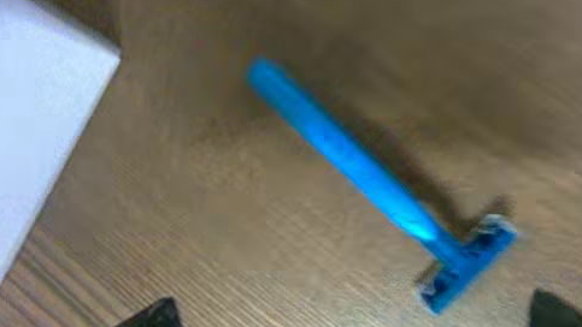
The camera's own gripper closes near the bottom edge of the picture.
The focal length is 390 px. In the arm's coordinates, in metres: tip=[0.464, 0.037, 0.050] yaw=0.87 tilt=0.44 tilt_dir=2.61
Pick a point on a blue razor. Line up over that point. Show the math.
Blue razor: pixel (465, 259)
Going straight down, the gripper lands at: (351, 269)
Error right in the image ~ 0.041 m
Error up in the image ~ 0.007 m
Image right, in the arm's axes = (cos(yaw), sin(yaw)) = (cos(0.87), sin(0.87)) = (0.645, 0.764)
Image up, in the arm's axes = (-sin(yaw), cos(yaw)) = (-0.764, 0.645)
Move = error right * image right + error up * image up = 0.041 * (0.645, 0.764) + 0.007 * (-0.764, 0.645) = (0.021, 0.036) m
New position = tip + move = (0.464, 0.037) + (0.021, 0.036) = (0.485, 0.073) m
Distance to move = sqrt(0.021**2 + 0.036**2) = 0.042 m
Lined up before the move (within 0.02 m)? 0.042 >= 0.02, so no
